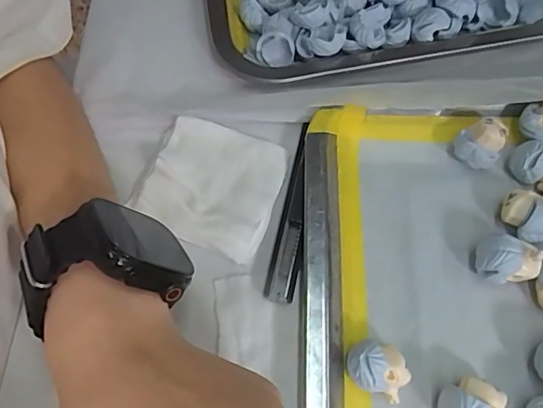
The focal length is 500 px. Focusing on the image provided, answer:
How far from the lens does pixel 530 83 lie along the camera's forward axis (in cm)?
28.5

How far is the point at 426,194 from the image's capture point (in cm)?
28.3

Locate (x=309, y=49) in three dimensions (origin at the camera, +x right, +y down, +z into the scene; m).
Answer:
(0.023, -0.094, 0.305)

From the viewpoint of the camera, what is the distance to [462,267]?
0.27 metres

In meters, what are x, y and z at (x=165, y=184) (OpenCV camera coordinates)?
(-0.060, -0.011, 0.284)

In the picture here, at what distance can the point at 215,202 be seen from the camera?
0.921 ft

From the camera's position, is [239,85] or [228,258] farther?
[239,85]

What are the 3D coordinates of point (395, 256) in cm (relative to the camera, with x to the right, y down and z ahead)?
(6.6, 2.8, 27.1)

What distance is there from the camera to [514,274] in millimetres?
246

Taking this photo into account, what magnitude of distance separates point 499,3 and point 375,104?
10.9cm

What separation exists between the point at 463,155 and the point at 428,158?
0.02 metres

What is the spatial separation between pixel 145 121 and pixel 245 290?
122 mm

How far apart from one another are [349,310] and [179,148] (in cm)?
13.3

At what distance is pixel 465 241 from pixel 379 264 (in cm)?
4.7

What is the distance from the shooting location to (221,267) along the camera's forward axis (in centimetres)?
27.0

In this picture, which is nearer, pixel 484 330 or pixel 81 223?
pixel 81 223

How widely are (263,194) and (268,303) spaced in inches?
2.37

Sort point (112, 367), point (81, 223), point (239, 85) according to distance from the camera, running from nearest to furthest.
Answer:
point (112, 367) → point (81, 223) → point (239, 85)

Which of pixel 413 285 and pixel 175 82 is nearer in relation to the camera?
pixel 413 285

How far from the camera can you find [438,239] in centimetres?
27.2

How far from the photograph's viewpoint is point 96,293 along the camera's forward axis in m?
0.19

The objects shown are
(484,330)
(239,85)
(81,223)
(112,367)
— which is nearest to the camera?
(112,367)

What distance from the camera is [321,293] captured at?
24.8cm
